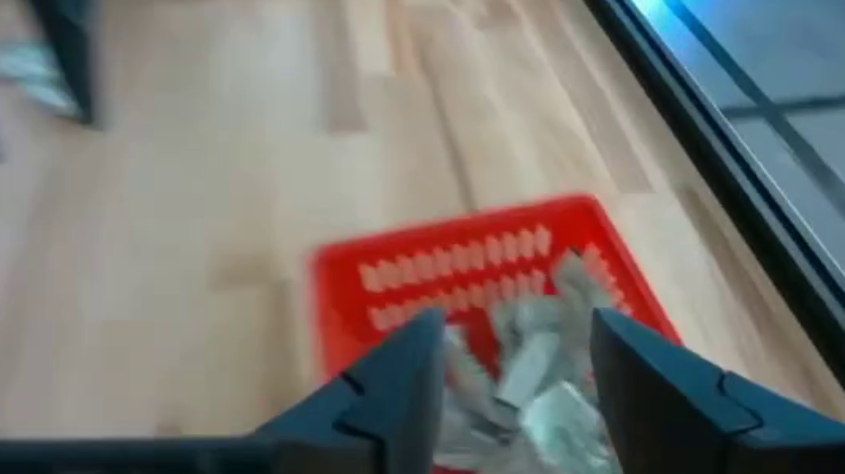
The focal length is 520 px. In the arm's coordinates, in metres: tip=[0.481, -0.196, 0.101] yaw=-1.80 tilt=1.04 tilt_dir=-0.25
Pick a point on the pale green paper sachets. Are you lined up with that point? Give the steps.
Pale green paper sachets: at (522, 381)
Where the gripper would land if lowered vertically: (504, 459)
Gap right in the picture ≈ 0.006 m
Gap up in the picture ≈ 0.026 m
Picture right, in the arm's axes = (cos(yaw), sin(yaw)) = (cos(-1.80), sin(-1.80)) = (-0.227, -0.974)
Picture up, in the arm's axes = (-sin(yaw), cos(yaw)) = (0.974, -0.227)
Move = gap right * picture right + gap up * picture up = 0.006 * (-0.227, -0.974) + 0.026 * (0.974, -0.227) = (0.024, -0.012) m
Target = tip + move = (0.481, -0.196) + (0.024, -0.012) = (0.505, -0.208) m
Length of the move = sqrt(0.024^2 + (-0.012)^2) = 0.027 m
Lined up (within 0.02 m)? 0.027 >= 0.02, so no
